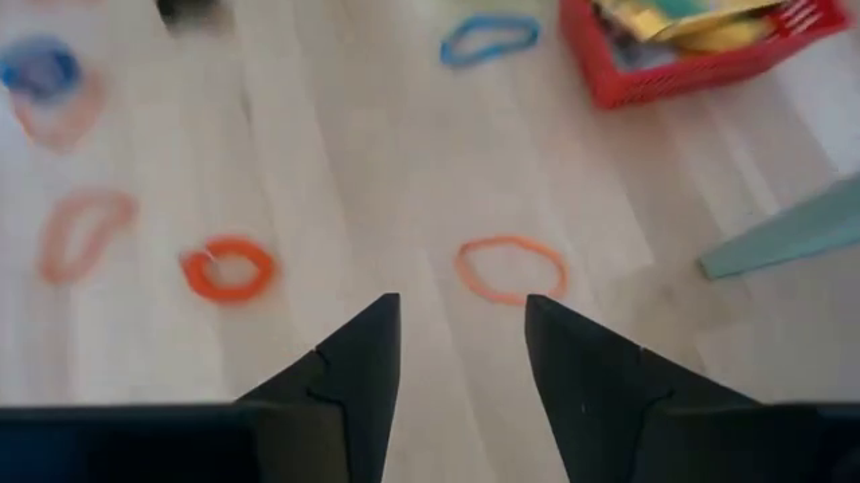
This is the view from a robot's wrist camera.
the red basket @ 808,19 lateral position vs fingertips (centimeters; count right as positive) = 23
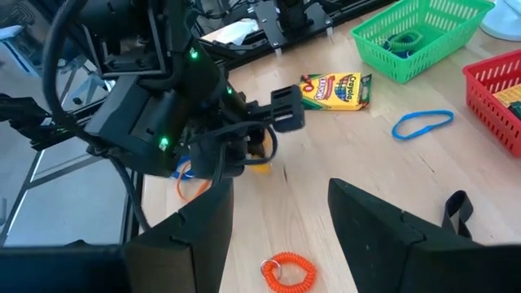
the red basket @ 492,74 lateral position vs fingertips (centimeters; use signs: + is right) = 27
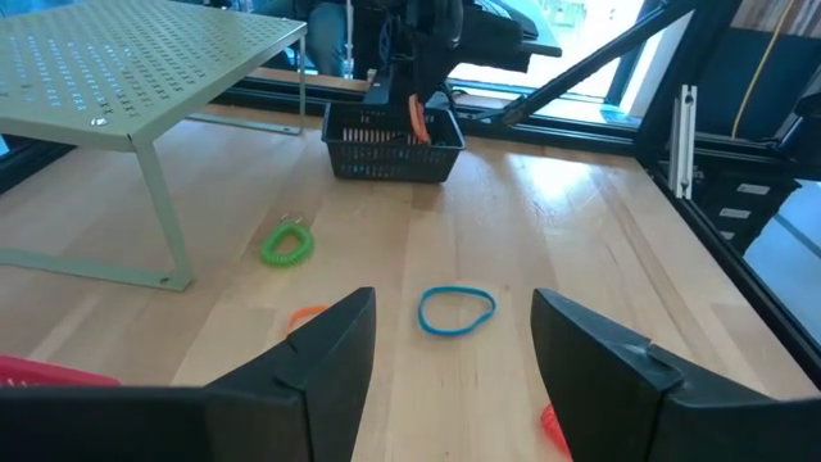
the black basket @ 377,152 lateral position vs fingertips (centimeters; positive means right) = -5
